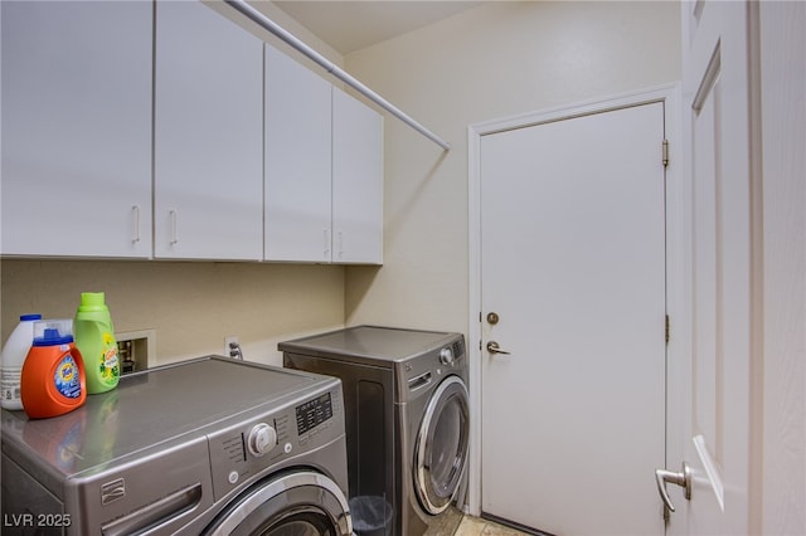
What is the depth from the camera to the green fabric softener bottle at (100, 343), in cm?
105.3
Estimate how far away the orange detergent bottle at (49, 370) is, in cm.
88.2
